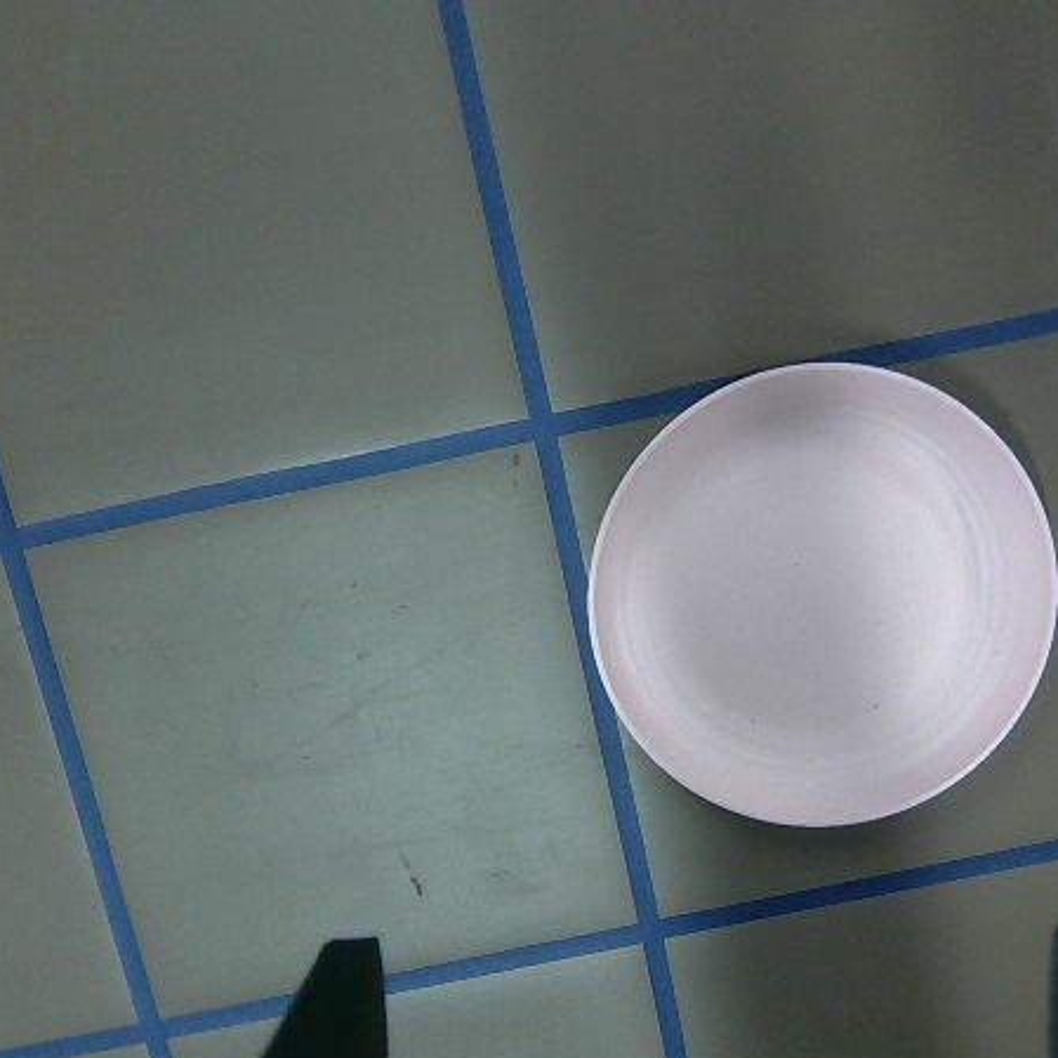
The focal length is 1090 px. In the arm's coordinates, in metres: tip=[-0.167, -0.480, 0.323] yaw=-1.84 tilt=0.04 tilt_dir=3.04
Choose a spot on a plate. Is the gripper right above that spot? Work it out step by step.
Plate: at (823, 625)
Going straight down, the gripper lands at: (646, 590)
Error right in the picture ≈ 0.080 m
Error up in the picture ≈ -0.017 m
Picture right, in the arm's axes = (cos(yaw), sin(yaw)) = (cos(-1.84), sin(-1.84)) = (-0.266, -0.964)
Picture up, in the arm's axes = (-sin(yaw), cos(yaw)) = (0.964, -0.266)
Move = error right × picture right + error up × picture up = 0.080 × (-0.266, -0.964) + (-0.017) × (0.964, -0.266) = (-0.038, -0.073) m
New position = tip + move = (-0.167, -0.480) + (-0.038, -0.073) = (-0.205, -0.553) m
Distance to move = √((-0.038)² + (-0.073)²) = 0.082 m
Lined up (within 0.02 m)? 0.082 ≥ 0.02, so no
